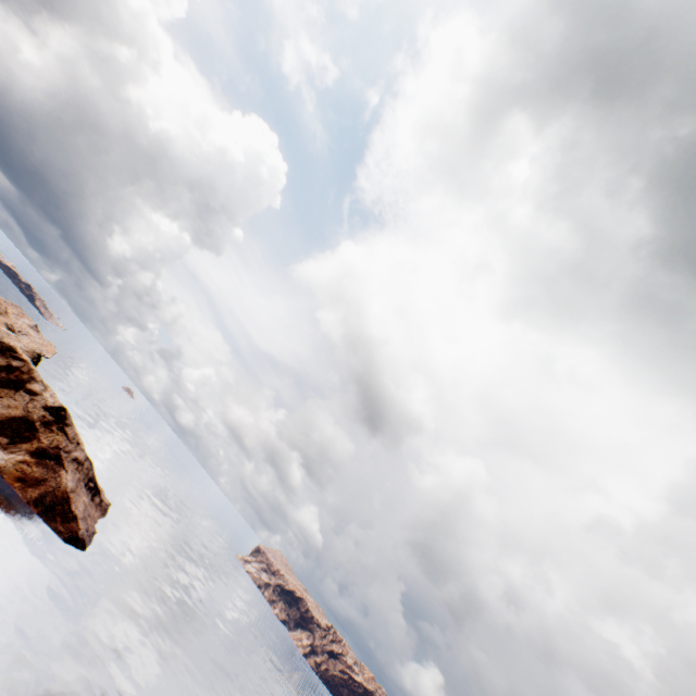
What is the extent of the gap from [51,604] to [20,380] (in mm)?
33459

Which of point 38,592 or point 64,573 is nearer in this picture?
point 38,592

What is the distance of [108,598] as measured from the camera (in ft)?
163

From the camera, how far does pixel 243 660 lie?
7906 cm

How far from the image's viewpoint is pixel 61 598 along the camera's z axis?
4128 cm

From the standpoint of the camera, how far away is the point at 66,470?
53.8 meters

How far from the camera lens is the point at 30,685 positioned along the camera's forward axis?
3019cm

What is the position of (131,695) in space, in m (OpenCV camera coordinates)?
(-24.96, 39.97, 40.03)

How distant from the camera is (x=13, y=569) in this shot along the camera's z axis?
125ft

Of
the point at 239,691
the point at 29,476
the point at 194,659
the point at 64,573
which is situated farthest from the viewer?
the point at 239,691

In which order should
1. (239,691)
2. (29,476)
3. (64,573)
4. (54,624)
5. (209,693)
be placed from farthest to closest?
(239,691) > (209,693) > (29,476) > (64,573) > (54,624)

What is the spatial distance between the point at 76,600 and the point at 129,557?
2473 centimetres

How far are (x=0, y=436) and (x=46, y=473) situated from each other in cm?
812

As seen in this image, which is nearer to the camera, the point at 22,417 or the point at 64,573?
the point at 64,573

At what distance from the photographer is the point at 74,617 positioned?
134ft

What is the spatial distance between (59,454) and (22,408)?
878cm

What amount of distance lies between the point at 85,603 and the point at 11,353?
38577mm

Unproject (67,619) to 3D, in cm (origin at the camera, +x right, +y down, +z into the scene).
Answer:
(-3201, 3102, 3978)

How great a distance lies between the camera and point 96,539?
58938mm

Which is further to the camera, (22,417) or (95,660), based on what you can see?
(22,417)

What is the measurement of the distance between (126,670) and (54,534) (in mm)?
20708

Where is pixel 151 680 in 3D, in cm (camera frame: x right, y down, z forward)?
(-2556, 4326, 4531)

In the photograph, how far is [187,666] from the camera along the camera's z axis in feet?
183
